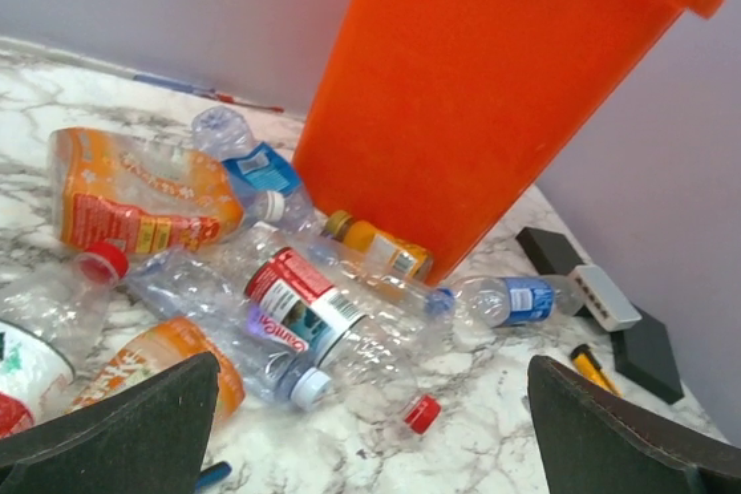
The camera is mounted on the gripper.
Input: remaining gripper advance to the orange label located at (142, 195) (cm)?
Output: 25.2 centimeters
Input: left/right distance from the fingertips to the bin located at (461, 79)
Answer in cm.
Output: right: 6.7 centimeters
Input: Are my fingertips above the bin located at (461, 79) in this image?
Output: no
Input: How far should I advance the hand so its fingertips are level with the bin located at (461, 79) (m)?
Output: 0.379 meters
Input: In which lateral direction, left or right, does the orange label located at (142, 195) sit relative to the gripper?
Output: left
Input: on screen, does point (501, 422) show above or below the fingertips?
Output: below
